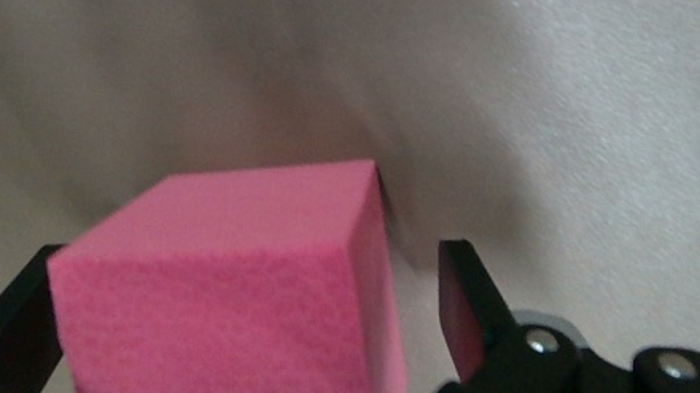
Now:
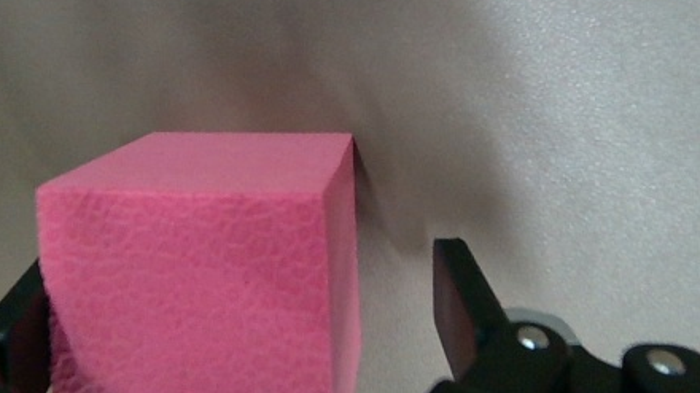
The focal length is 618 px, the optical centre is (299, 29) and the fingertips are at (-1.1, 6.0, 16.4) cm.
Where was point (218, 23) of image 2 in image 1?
[229, 30]
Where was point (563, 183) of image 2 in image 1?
[588, 187]
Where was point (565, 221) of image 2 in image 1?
[590, 229]
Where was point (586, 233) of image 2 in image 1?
[609, 234]
